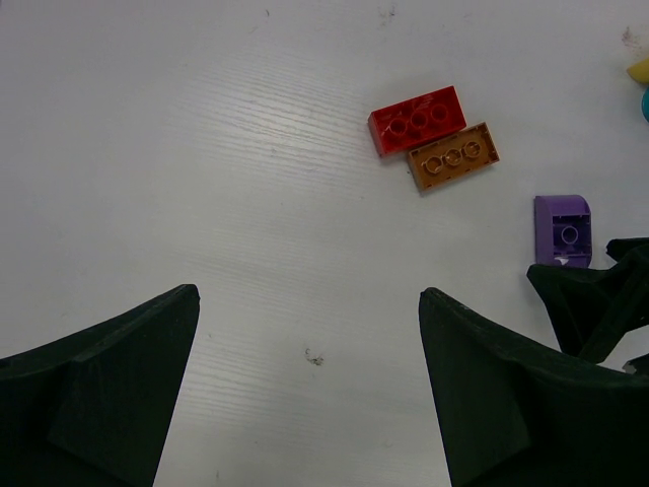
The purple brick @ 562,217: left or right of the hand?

Right.

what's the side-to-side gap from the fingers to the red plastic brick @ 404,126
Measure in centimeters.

Right 6.5 centimeters.

